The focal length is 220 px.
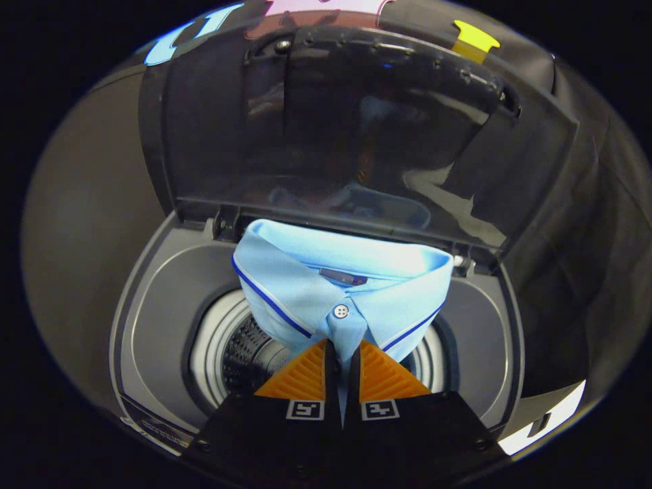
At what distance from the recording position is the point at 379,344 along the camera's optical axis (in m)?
0.127

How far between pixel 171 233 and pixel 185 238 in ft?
0.060

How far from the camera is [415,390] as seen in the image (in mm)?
72

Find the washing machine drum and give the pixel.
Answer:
(225, 353)

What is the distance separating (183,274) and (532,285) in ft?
2.731

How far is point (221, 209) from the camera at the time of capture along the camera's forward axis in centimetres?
19.4

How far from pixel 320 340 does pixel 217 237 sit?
138mm

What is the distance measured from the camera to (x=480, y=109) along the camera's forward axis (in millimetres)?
111

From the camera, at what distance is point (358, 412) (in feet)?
0.192

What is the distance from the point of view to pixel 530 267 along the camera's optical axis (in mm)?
475

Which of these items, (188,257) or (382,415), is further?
(188,257)

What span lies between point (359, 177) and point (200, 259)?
0.538 feet

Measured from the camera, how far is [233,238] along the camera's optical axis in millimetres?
192

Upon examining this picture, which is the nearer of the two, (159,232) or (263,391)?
(263,391)

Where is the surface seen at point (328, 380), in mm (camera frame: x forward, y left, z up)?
(87, 0, -74)

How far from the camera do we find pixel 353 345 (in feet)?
0.401

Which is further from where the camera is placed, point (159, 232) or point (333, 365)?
point (159, 232)

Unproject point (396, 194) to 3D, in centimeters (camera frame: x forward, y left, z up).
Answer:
(18.0, -5.9, 5.0)
